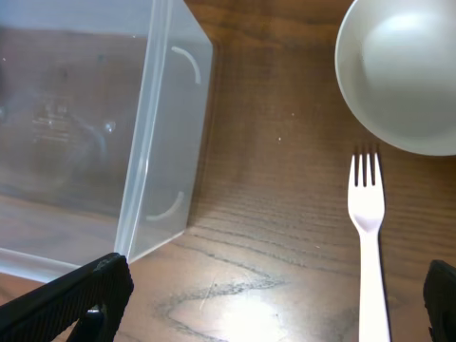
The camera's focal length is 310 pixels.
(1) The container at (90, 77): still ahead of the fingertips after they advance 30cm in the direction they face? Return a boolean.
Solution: False
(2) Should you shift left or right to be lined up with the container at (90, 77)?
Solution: Left.
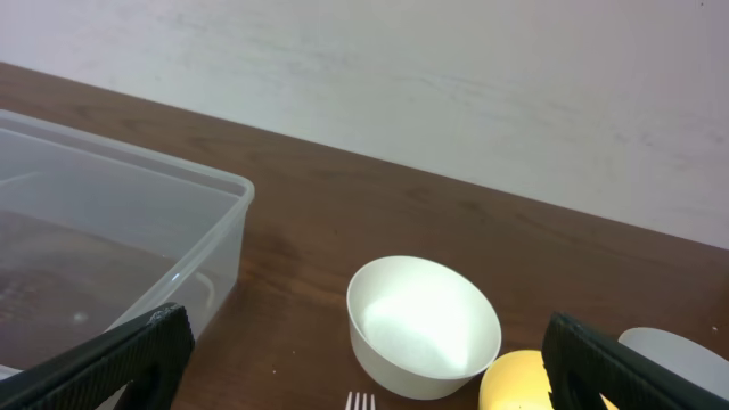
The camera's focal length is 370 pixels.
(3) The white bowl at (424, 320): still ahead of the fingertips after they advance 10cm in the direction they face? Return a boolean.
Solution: True
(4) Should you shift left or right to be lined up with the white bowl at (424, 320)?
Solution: Right.
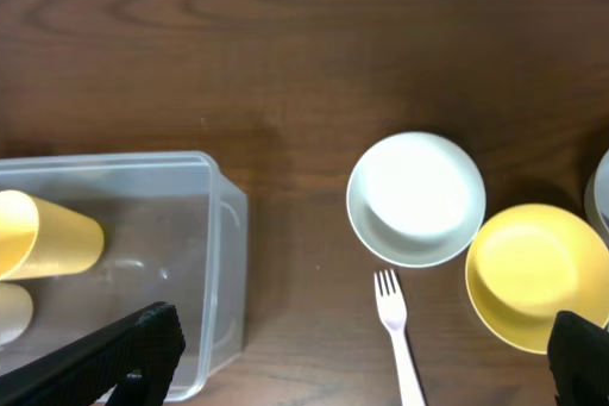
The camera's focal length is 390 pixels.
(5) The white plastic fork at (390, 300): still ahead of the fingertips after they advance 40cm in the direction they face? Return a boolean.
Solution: False
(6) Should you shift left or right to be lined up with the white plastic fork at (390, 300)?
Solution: Right.
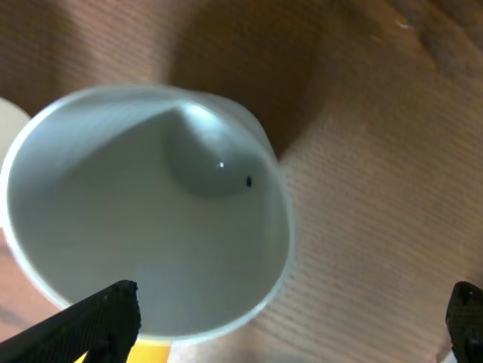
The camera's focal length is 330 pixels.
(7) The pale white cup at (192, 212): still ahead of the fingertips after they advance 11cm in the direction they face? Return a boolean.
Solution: False
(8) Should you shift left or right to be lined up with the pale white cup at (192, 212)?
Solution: Left.
